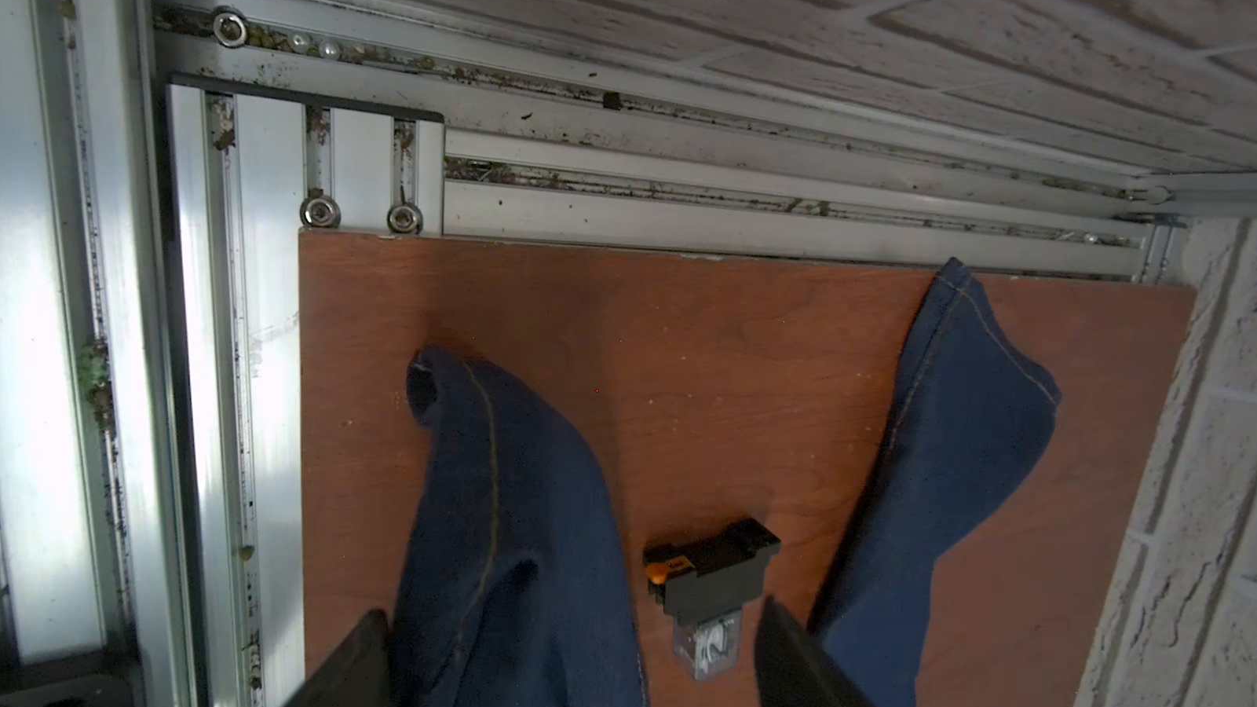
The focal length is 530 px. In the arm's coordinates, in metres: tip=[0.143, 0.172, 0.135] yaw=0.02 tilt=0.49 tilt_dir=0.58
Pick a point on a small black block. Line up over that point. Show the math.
Small black block: pixel (708, 574)
Spot straight below the gripper: (435, 399)
Error right in the image ~ 0.122 m
Error up in the image ~ -0.094 m
Image right, in the arm's axes = (cos(yaw), sin(yaw)) = (cos(0.02), sin(0.02)) = (1.000, 0.020)
Image up, in the arm's axes = (-sin(yaw), cos(yaw)) = (-0.020, 1.000)
Move = error right * image right + error up * image up = 0.122 * (1.000, 0.020) + (-0.094) * (-0.020, 1.000) = (0.124, -0.092) m
Goal = tip + move = (0.143, 0.172) + (0.124, -0.092) = (0.267, 0.080) m
Distance to move = sqrt(0.124**2 + (-0.092)**2) = 0.154 m
Lined up before moving (within 0.02 m)? 0.154 >= 0.02, so no
